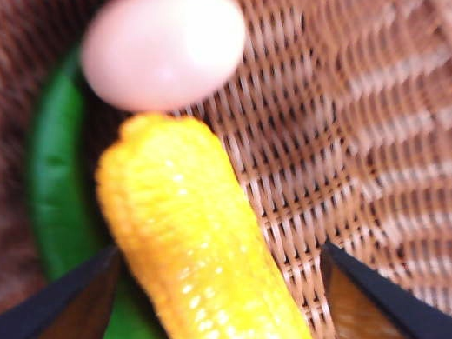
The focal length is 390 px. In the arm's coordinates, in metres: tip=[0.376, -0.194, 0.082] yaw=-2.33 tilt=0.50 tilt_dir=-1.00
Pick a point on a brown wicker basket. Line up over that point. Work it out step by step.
Brown wicker basket: at (352, 116)
Spot straight below the gripper: (222, 252)
Offset right in the picture ~ 0.067 m
Offset up in the picture ~ 0.058 m
Picture right, in the arm's axes = (cos(yaw), sin(yaw)) = (cos(-2.33), sin(-2.33)) = (-0.688, -0.725)
Picture up, in the arm's axes = (-sin(yaw), cos(yaw)) = (0.725, -0.688)
Move = offset right * picture right + offset up * picture up = 0.067 * (-0.688, -0.725) + 0.058 * (0.725, -0.688) = (-0.004, -0.088) m
Goal = tip + move = (0.376, -0.194) + (-0.004, -0.088) = (0.372, -0.282) m
Distance to move = sqrt((-0.004)**2 + (-0.088)**2) = 0.088 m
Lined up to begin with (within 0.02 m)? 0.088 >= 0.02, so no
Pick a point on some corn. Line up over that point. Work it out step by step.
Corn: at (182, 222)
Spot straight below the gripper: (222, 252)
Offset right in the picture ~ -0.012 m
Offset up in the picture ~ 0.010 m
Picture right, in the arm's axes = (cos(yaw), sin(yaw)) = (cos(-2.33), sin(-2.33)) = (-0.688, -0.725)
Picture up, in the arm's axes = (-sin(yaw), cos(yaw)) = (0.725, -0.688)
Move = offset right * picture right + offset up * picture up = -0.012 * (-0.688, -0.725) + 0.010 * (0.725, -0.688) = (0.016, 0.002) m
Goal = tip + move = (0.376, -0.194) + (0.016, 0.002) = (0.392, -0.192) m
Distance to move = sqrt(0.016**2 + 0.002**2) = 0.016 m
Lined up to begin with (within 0.02 m)? 0.016 < 0.02, so yes
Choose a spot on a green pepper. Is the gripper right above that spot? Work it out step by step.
Green pepper: at (69, 230)
Spot straight below the gripper: (222, 252)
Offset right in the picture ~ -0.051 m
Offset up in the picture ~ 0.008 m
Picture right, in the arm's axes = (cos(yaw), sin(yaw)) = (cos(-2.33), sin(-2.33)) = (-0.688, -0.725)
Picture up, in the arm's axes = (-sin(yaw), cos(yaw)) = (0.725, -0.688)
Move = offset right * picture right + offset up * picture up = -0.051 * (-0.688, -0.725) + 0.008 * (0.725, -0.688) = (0.041, 0.031) m
Goal = tip + move = (0.376, -0.194) + (0.041, 0.031) = (0.417, -0.163) m
Distance to move = sqrt(0.041**2 + 0.031**2) = 0.051 m
Lined up (within 0.02 m)? 0.051 >= 0.02, so no
